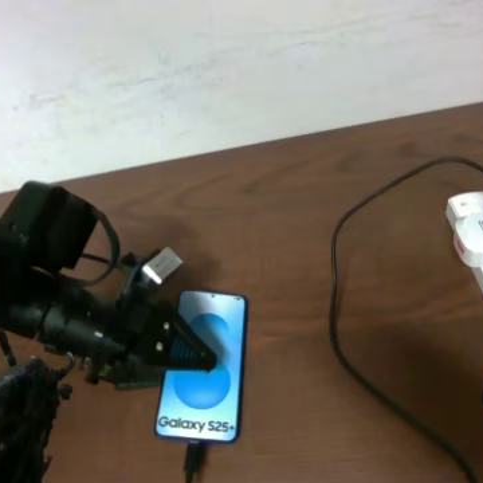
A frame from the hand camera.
Are my fingertips within 20 centimeters of the phone? Reply YES or NO. Answer: NO
